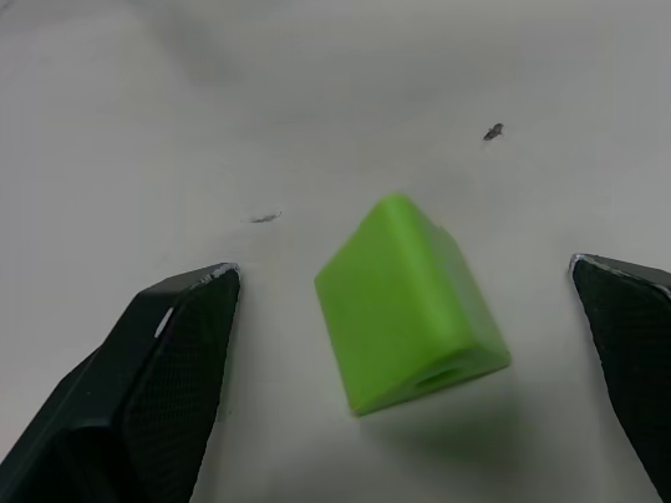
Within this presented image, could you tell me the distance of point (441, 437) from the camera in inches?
3.48

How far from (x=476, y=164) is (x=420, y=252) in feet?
0.150

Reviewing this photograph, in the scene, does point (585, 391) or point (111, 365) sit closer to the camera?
point (111, 365)

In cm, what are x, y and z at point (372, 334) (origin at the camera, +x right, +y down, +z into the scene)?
(0.6, 1.4, 8.1)

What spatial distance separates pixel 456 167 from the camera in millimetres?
111

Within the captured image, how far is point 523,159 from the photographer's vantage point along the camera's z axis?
110 millimetres

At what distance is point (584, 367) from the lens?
0.302ft

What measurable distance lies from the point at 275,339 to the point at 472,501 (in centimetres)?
4.6

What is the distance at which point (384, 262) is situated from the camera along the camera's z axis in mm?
79

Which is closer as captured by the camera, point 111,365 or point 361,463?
point 111,365

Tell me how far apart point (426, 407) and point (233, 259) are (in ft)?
0.164

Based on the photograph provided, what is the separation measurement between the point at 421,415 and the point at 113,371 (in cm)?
5.4

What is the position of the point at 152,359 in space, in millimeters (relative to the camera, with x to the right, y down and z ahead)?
(-23, 14, 64)

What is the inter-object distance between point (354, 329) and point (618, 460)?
0.173 feet

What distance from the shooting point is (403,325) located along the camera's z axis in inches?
2.92

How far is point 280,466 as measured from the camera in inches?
3.45

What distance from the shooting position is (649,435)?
0.073m

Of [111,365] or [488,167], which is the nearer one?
[111,365]

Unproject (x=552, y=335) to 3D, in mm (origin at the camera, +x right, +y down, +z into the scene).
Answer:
(43, 17, 95)

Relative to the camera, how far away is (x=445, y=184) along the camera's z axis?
0.361 ft
